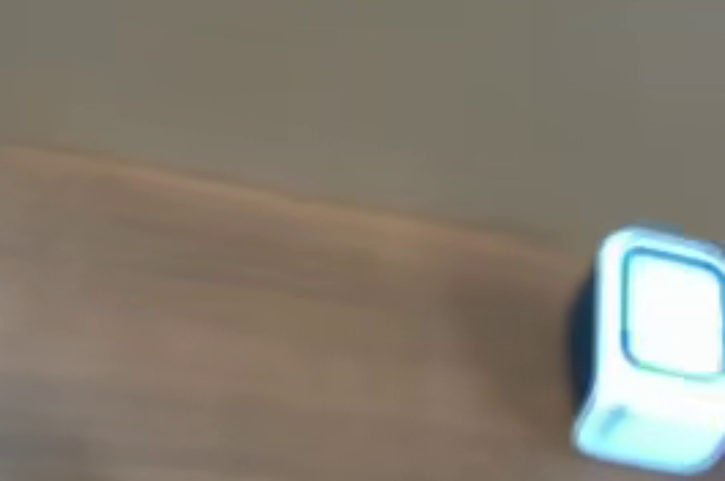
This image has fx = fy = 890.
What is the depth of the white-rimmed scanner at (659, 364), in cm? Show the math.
True size: about 14.8 cm
Edges: (659, 230), (659, 468)
Apparent size = 468 - 230 = 238 px
Depth = focal length * true size / apparent size = 890 * 14.8 / 238 = 55.3 cm
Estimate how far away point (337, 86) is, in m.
0.596
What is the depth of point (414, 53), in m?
0.572
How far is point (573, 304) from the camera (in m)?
0.612
